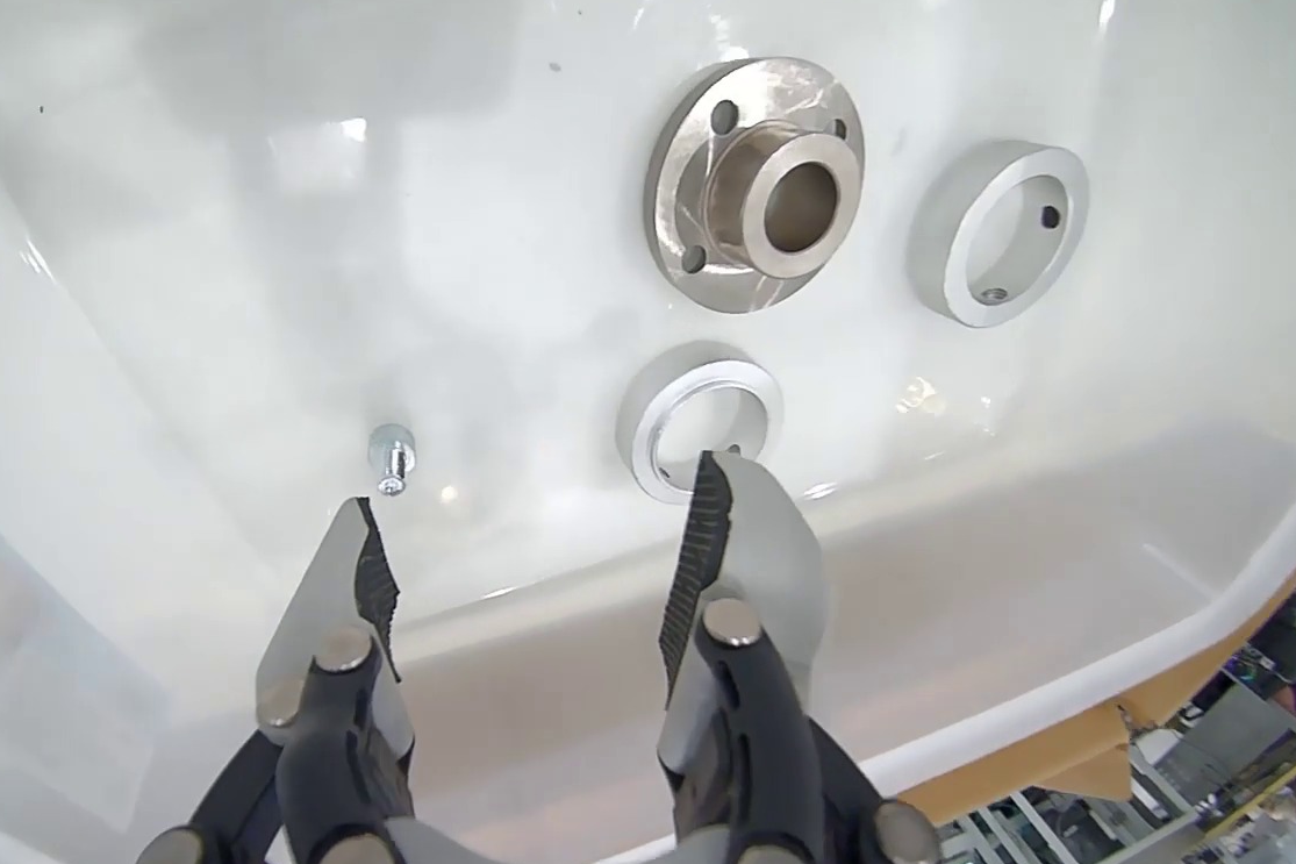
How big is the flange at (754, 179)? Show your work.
Real span ≈ 5.6 cm
Edge pixels: (754, 59), (754, 309)
Apparent span = 309 - 59 = 250 px
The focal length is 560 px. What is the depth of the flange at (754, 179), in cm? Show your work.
Depth = focal length × real span / apparent span = 560 × 5.6 / 250 = 12.5 cm
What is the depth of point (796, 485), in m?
0.208
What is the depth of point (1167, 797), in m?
2.894
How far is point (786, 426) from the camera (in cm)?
18.9
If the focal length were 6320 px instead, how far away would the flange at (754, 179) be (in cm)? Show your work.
Depth = focal length × real span / apparent span = 6320 × 5.6 / 250 = 141.6 cm
